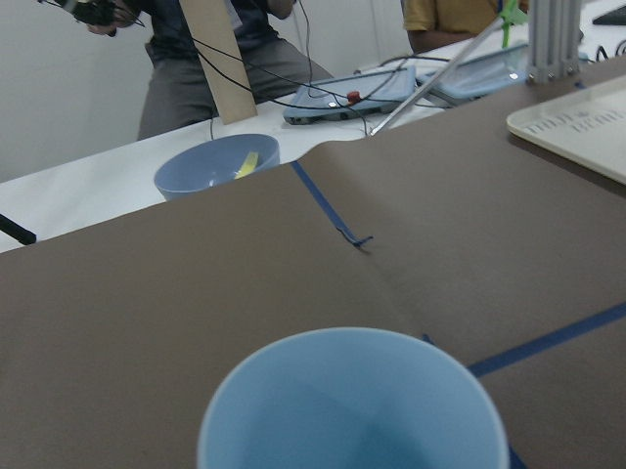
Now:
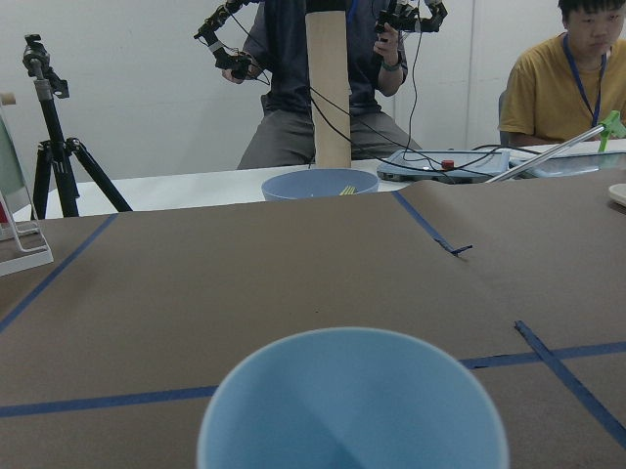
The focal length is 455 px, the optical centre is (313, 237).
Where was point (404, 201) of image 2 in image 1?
[305, 177]
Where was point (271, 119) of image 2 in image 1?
[161, 72]
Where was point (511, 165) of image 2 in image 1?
[418, 83]
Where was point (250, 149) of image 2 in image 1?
[147, 113]
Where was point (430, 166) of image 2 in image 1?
[336, 102]
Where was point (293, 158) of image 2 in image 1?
[196, 112]
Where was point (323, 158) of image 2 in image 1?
[225, 111]
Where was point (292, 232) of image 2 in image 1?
[189, 247]
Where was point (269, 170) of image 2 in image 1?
[171, 135]
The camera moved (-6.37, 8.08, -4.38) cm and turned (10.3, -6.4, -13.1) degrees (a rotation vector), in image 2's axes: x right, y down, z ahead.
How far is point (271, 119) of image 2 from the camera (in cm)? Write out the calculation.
In image 1: (161, 72)
Lens distortion: small
Corrected for the turn = (161, 72) rotated by (-10.3, 6.4, 13.1) degrees = (250, 140)
Shift in x = 250 − 271 = -21 px
Pixels from centre = 250 − 313 = -63 px
Depth = (focal length × move right − pixels from centre × move ahead) / shift = (455 × (-6.37) − (-63) × (-4.38)) / (-21) = (-2898.35 − 275.94) / (-21) = -3174.29 / (-21) = 151.2 cm
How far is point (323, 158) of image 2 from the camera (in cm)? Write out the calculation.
In image 1: (225, 111)
Lens distortion: small
Corrected for the turn = (225, 111) rotated by (-10.3, 6.4, 13.1) degrees = (299, 186)
Shift in y = 186 − 158 = 28 px
Pixels from centre = 186 − 237 = -51 px
Depth = (focal length × move down − pixels from centre × move ahead) / shift = (455 × 8.08 − (-51) × (-4.38)) / 28 = (3676.4 − 223.38) / 28 = 3453.02 / 28 = 123.3 cm
